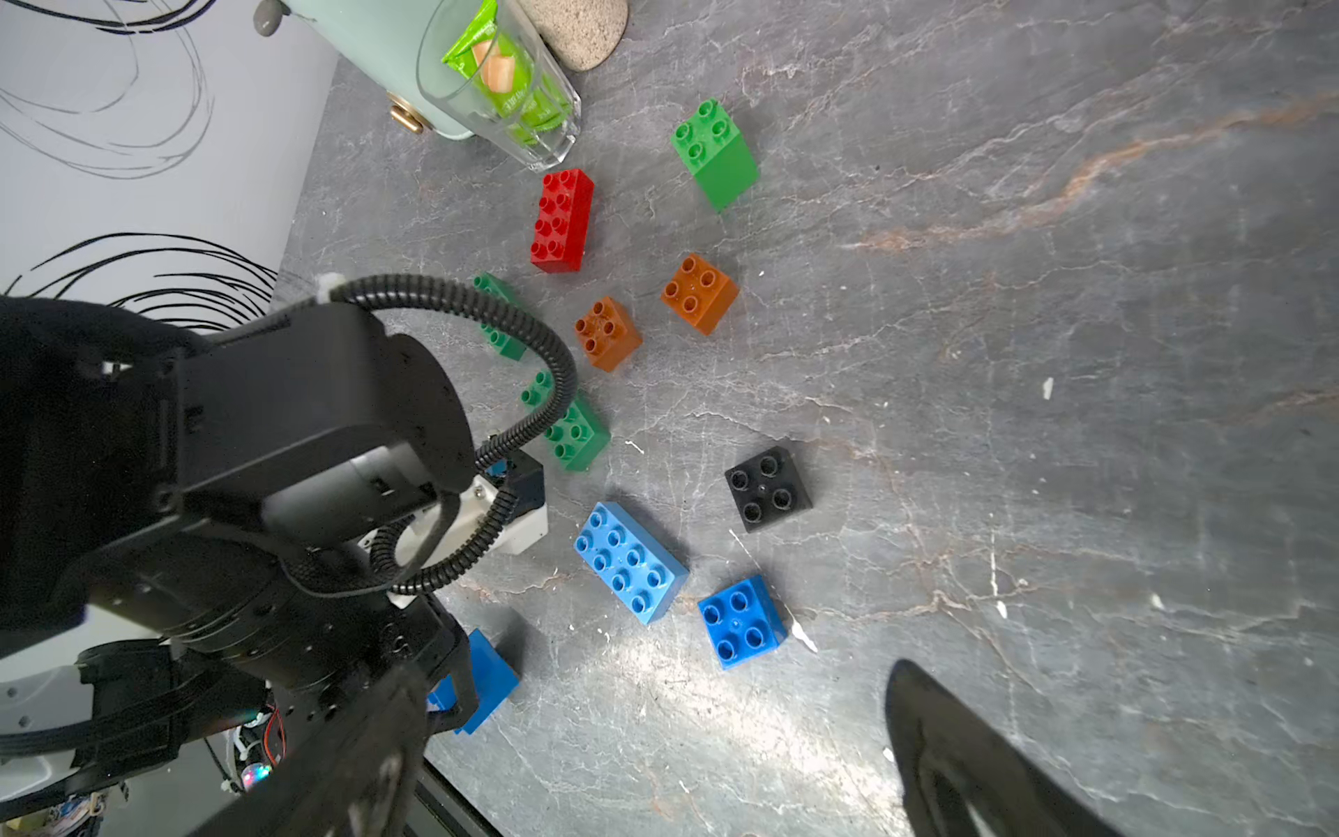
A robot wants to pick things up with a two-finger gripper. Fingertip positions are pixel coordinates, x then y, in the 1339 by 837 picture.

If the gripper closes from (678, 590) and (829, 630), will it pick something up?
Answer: No

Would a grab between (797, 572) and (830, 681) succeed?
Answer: No

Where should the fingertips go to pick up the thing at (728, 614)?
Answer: [[702, 638], [793, 596]]

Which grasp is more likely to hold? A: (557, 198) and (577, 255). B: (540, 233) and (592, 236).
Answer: B

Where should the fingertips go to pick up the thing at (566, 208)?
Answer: [[531, 236], [605, 227]]

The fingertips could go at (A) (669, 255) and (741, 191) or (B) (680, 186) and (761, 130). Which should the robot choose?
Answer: B

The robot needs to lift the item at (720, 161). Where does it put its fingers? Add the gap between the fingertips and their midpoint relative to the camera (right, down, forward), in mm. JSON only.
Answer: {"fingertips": [[686, 199], [757, 132]], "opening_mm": 53, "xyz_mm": [39, -140, 282]}

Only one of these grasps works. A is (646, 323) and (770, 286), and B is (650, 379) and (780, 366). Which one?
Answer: A

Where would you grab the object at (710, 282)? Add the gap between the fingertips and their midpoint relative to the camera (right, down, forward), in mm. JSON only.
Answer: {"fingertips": [[647, 324], [768, 271]], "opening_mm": 80, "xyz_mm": [29, -66, 282]}

